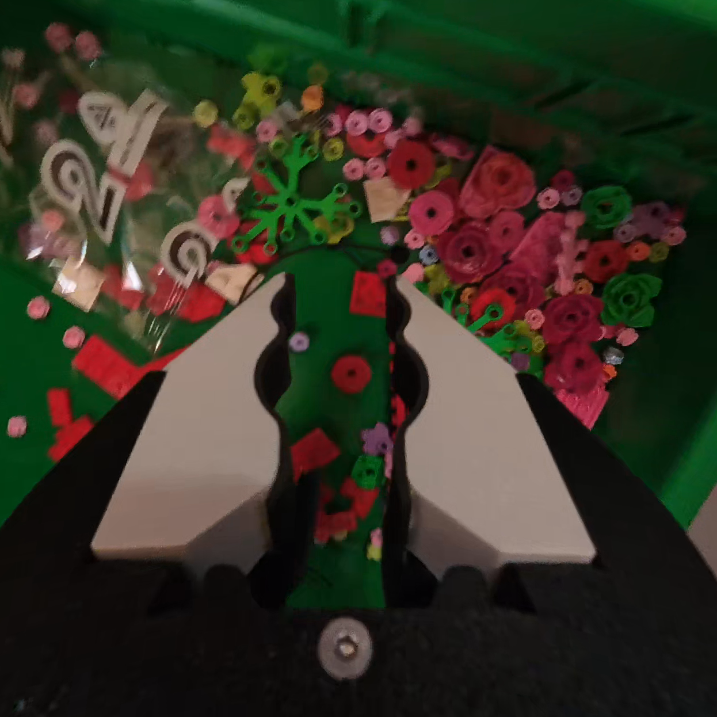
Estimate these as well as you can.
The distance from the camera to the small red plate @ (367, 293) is 18cm.
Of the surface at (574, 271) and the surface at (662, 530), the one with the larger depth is the surface at (574, 271).
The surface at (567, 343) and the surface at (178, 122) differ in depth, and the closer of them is the surface at (178, 122).
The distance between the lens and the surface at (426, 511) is 7cm.
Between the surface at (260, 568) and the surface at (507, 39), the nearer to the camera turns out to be the surface at (507, 39).
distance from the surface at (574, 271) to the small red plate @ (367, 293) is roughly 8cm
